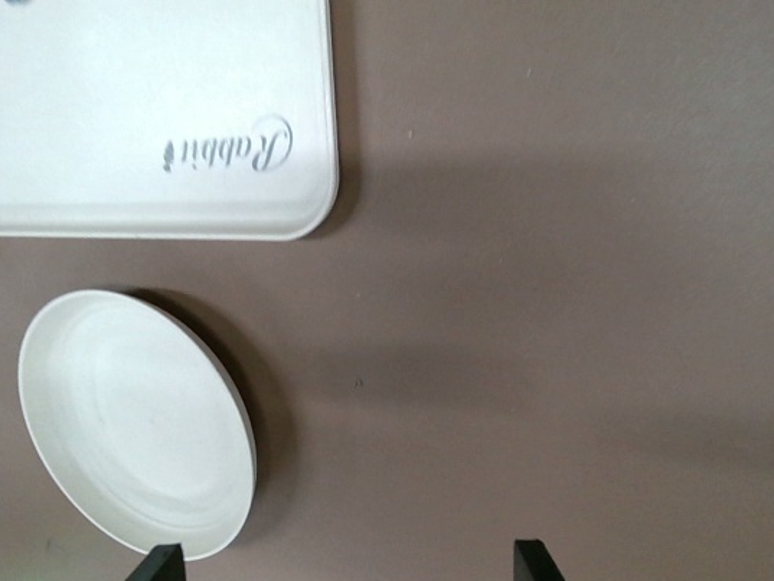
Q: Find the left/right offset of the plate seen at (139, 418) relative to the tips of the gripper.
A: 0.167 meters left.
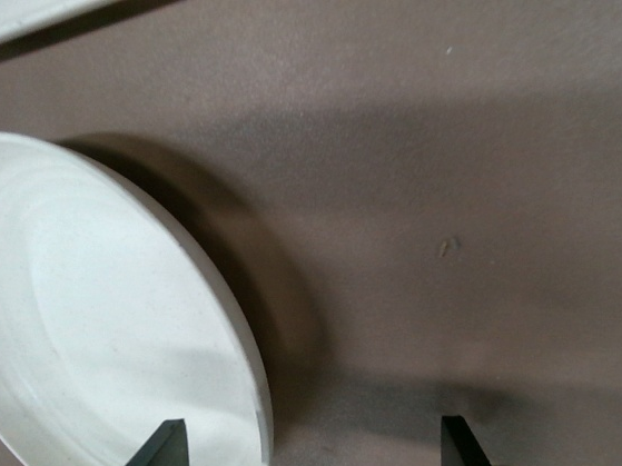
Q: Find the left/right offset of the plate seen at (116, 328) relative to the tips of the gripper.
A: 0.097 meters left.
